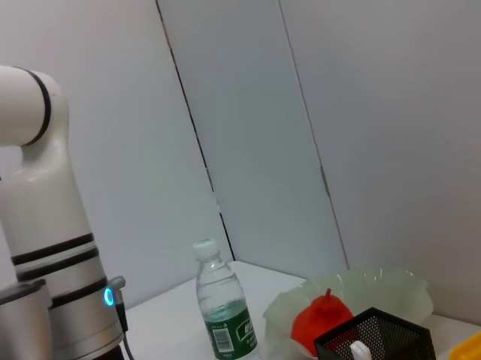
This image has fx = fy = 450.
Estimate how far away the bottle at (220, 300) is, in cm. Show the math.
True size ≈ 5.9 cm
Edges: (199, 306), (243, 294)
Apparent size = √((243 − 199)² + (306 − 294)²) = 46 px
Distance from the camera = focal length × true size / apparent size = 450 × 5.9 / 46 = 57.7 cm
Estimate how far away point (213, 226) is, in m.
1.063
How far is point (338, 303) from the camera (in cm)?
57.5
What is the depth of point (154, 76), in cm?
99.9
